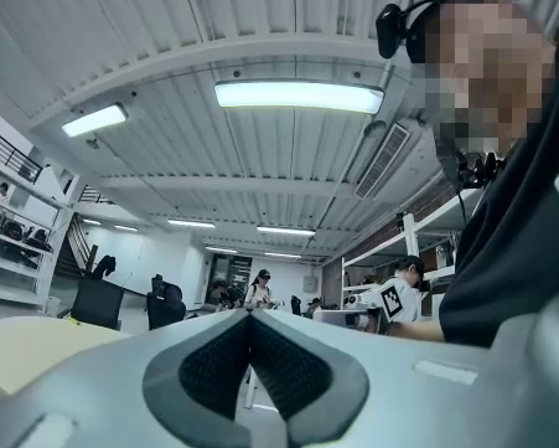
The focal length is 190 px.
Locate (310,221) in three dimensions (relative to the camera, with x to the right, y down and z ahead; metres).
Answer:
(0.707, -0.054, 4.284)

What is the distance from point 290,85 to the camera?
3.585 ft

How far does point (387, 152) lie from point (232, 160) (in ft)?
6.32

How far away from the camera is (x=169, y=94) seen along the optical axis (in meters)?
1.45

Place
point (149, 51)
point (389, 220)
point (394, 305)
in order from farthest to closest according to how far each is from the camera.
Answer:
1. point (389, 220)
2. point (149, 51)
3. point (394, 305)

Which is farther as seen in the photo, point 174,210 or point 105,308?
point 174,210

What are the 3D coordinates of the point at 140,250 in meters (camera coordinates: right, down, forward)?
(-4.041, 0.821, 4.561)

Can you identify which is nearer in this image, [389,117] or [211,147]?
[389,117]

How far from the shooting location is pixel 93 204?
167.79 inches

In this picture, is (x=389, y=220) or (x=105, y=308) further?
(x=389, y=220)

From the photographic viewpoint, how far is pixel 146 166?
2658 millimetres

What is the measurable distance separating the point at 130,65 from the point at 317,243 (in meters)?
5.17

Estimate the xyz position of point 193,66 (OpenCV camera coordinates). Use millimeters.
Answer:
(-692, -1379, 1204)

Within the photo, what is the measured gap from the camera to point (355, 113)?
1.65m

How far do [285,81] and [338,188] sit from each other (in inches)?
76.86

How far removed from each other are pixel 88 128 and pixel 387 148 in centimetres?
323.9

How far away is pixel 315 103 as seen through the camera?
1219mm

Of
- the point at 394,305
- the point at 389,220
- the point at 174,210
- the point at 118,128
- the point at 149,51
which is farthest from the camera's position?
the point at 174,210

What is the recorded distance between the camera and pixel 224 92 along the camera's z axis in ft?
3.75

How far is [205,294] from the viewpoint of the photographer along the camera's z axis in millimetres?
5159

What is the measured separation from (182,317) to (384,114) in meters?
2.79

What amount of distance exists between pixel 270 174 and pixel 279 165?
0.850 feet

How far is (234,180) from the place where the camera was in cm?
283.7
